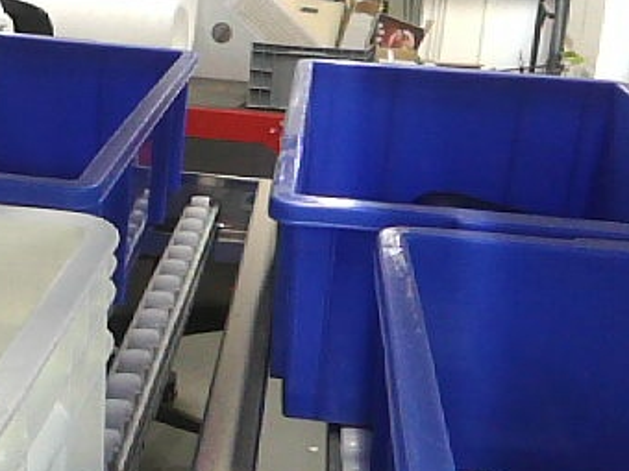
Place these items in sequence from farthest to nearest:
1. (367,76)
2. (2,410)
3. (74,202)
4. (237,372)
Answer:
(367,76), (237,372), (74,202), (2,410)

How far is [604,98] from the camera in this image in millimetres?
1053

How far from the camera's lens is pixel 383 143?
3.607 feet

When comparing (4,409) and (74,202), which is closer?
(4,409)

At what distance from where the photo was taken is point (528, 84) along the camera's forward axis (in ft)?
3.520

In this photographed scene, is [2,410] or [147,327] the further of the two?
[147,327]

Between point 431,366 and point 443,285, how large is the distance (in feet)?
0.526

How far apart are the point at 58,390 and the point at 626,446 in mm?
426

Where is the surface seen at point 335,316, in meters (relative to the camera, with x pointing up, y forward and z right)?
(-0.057, 0.645, 0.014)

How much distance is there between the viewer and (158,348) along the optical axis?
72.1cm

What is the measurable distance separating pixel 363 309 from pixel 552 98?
1.745 ft

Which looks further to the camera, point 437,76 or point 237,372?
point 437,76

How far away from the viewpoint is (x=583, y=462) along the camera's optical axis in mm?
619

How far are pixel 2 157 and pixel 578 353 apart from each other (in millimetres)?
732

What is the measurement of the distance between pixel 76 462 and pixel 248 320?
425 mm

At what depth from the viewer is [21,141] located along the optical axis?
1070mm

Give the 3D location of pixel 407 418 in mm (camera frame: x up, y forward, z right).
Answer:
(-73, 376, 37)

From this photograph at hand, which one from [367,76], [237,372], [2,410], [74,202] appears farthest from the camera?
[367,76]

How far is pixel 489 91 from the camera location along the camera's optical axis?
1.081 metres

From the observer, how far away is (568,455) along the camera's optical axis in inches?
24.38

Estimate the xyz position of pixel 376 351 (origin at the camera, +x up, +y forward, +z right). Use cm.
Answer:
(-8.1, 65.2, 4.2)

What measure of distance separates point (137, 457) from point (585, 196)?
2.154ft

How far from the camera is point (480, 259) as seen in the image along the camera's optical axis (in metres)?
0.576
